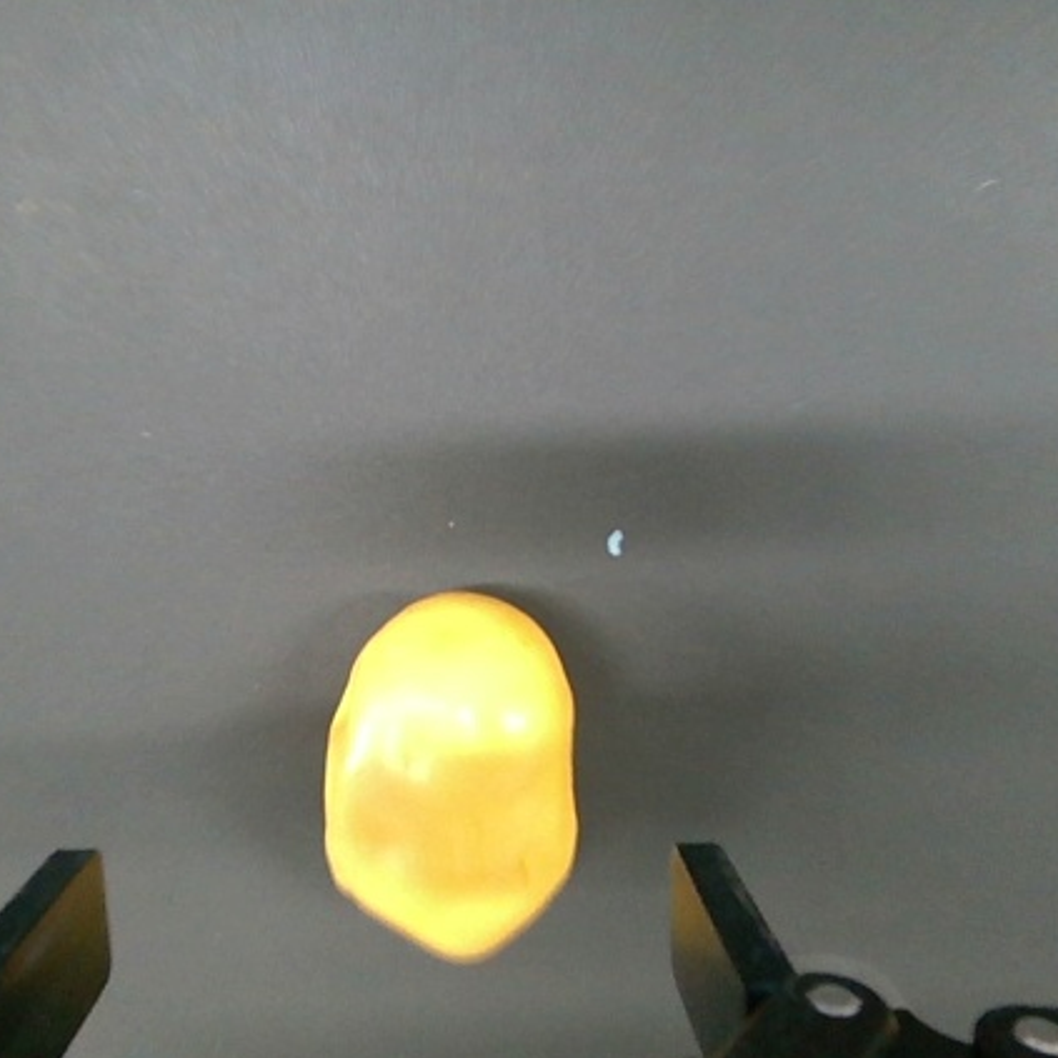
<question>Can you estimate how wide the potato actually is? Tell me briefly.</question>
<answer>Looks like 5.7 centimetres.</answer>
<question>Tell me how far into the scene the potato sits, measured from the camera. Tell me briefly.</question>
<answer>Roughly 21.3 centimetres.</answer>
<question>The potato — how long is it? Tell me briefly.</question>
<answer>Somewhere around 8.7 centimetres.</answer>
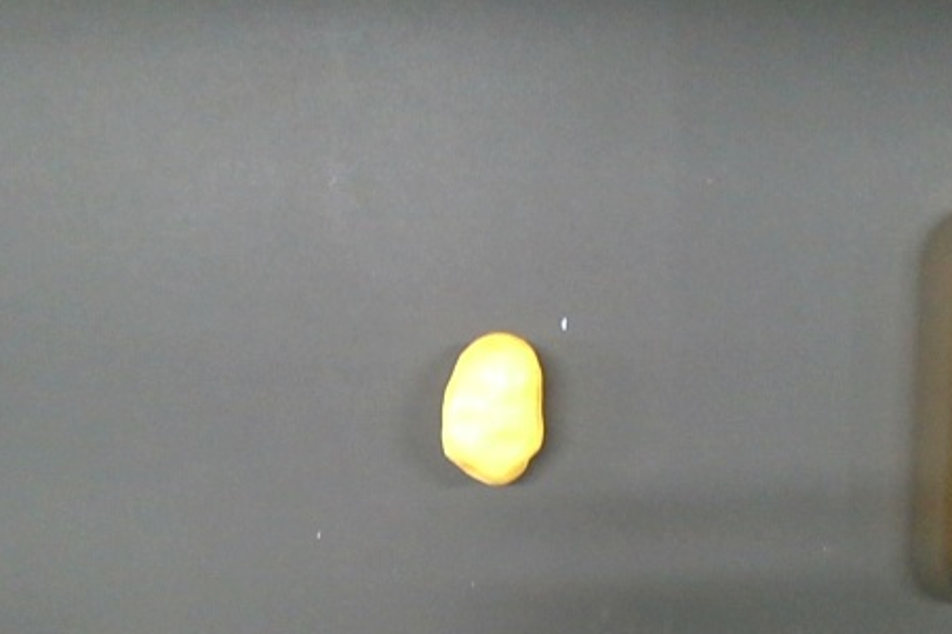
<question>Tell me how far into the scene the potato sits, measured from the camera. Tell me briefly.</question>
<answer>Roughly 49.0 centimetres.</answer>
